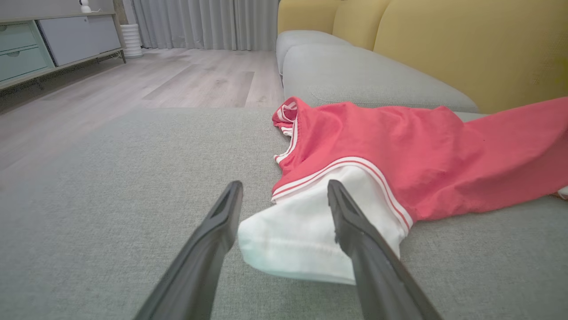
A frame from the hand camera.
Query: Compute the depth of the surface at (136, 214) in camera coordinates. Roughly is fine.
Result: about 8 inches
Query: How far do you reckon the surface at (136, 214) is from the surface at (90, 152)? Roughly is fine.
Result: about 7 inches
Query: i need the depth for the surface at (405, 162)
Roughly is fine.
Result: about 9 inches
